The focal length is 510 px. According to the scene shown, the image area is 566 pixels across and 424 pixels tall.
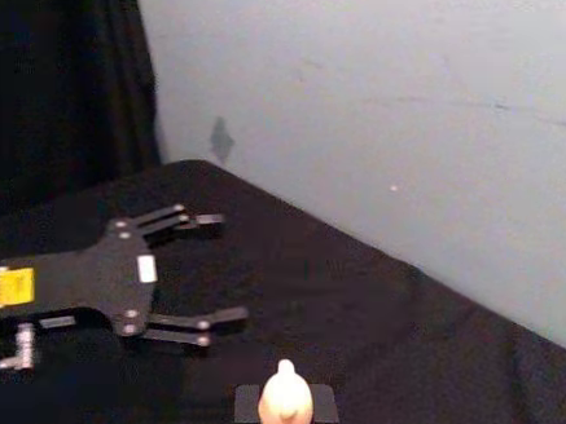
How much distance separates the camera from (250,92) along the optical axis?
66.8 centimetres

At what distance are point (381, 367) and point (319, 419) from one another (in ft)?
0.918

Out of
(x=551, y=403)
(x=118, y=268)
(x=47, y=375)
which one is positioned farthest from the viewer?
(x=47, y=375)

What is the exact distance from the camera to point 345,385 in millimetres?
390

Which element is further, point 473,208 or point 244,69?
point 244,69

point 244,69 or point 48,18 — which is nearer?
point 244,69

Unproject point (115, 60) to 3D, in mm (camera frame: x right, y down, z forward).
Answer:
(-278, -252, 847)

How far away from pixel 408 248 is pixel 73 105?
63.9 cm

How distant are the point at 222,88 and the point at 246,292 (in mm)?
337

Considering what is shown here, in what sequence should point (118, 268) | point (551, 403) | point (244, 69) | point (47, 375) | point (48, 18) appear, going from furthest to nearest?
point (48, 18), point (244, 69), point (47, 375), point (551, 403), point (118, 268)

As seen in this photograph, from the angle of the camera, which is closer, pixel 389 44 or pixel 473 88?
pixel 473 88

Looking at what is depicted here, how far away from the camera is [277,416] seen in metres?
0.137

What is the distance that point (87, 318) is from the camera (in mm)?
293

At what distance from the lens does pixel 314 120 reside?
0.586 meters

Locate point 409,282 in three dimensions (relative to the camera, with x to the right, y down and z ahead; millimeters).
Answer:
(123, 69, 499)

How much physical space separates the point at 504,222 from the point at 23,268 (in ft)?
1.197

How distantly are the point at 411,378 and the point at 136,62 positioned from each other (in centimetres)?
69.7

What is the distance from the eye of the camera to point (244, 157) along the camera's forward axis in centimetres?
73.3

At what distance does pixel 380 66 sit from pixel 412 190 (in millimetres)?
121

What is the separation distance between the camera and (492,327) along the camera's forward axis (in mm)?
434

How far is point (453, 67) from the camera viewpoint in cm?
42.3

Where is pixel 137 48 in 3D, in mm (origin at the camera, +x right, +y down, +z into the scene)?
(-243, -273, 855)

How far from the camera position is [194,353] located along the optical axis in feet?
0.956
